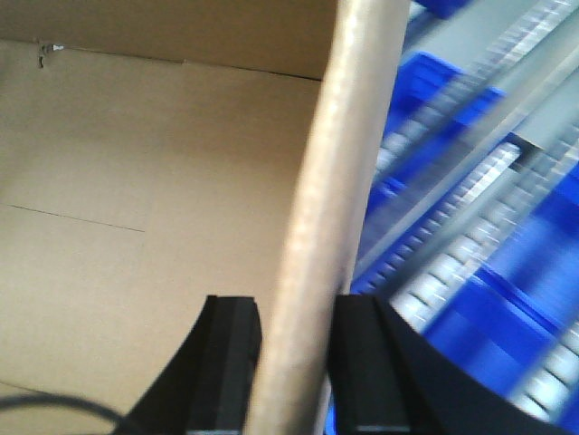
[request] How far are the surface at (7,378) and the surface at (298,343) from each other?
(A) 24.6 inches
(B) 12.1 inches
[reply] (B)
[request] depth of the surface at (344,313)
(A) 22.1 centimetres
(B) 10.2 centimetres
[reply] (B)
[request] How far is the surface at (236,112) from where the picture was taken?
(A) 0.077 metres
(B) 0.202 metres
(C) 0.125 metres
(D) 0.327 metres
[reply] (D)
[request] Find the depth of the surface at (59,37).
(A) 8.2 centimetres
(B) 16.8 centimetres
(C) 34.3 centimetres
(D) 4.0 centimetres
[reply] (C)
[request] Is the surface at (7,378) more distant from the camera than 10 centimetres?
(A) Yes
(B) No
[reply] (A)
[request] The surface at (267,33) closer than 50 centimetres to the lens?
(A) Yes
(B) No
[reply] (A)
